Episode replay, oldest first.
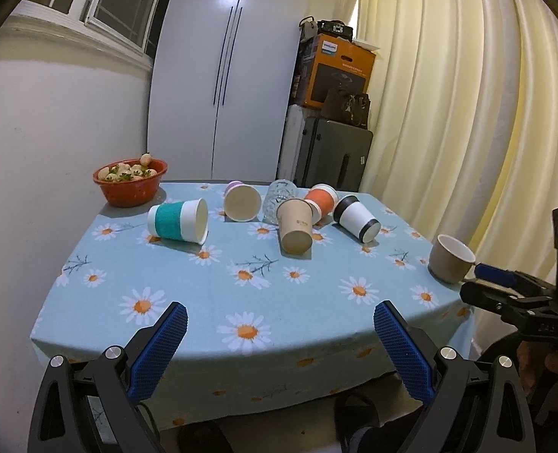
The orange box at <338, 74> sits 127.3 cm from the camera.
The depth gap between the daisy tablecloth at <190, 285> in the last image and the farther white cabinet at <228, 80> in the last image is 109.1 cm.
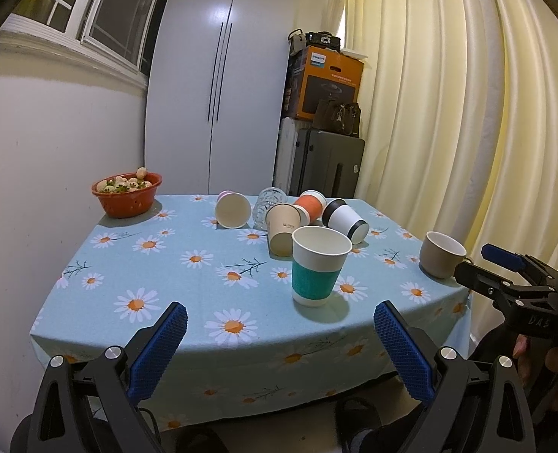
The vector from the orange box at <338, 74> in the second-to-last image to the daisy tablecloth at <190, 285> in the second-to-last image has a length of 154.5 cm.
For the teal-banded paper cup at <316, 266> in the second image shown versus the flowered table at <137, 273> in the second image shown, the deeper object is the flowered table.
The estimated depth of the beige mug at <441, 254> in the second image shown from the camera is 36.4 cm.
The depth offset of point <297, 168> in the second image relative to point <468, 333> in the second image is 119.0 cm.
